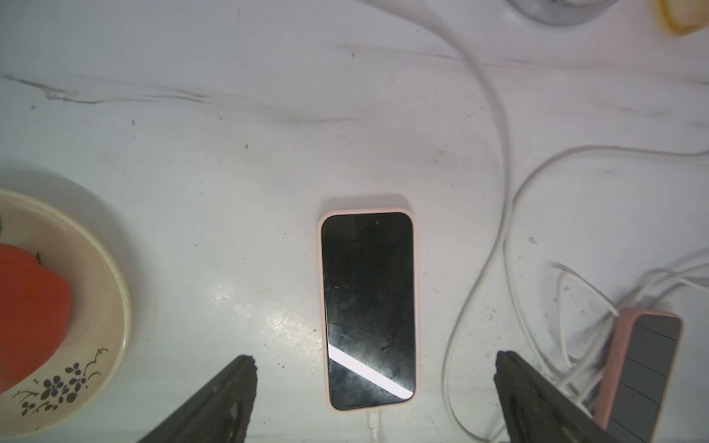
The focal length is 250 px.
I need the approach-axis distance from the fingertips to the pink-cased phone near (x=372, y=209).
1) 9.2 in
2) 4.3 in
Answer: 2) 4.3 in
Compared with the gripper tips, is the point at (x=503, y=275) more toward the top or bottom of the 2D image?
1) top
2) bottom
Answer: 1) top
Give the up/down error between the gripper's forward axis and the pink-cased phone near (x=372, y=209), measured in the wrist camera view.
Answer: up 0.4 in
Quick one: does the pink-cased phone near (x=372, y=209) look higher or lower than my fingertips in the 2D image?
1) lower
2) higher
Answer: 2) higher
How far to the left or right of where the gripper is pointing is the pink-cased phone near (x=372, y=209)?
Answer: right 0.3 in
